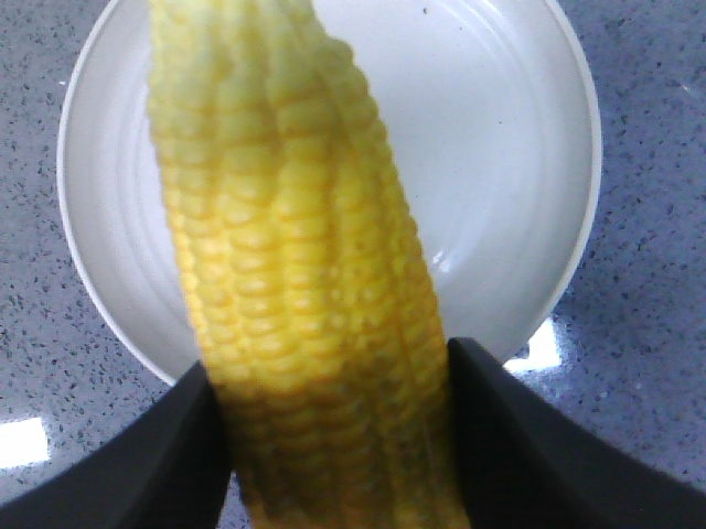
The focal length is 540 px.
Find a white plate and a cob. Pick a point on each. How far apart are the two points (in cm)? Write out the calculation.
White plate: at (481, 83), depth ≈ 20.6 cm
Cob: at (310, 294), depth ≈ 8.8 cm
Offset across the image ≈ 9.0 cm
Depth offset = 20.6 - 8.8 = 11.8 cm
Distance = √(offset across the image² + depth offset²) = √(9.0² + 11.8²) = 14.8 cm
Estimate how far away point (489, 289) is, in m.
0.201
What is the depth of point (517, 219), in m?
0.201
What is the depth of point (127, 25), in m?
0.210
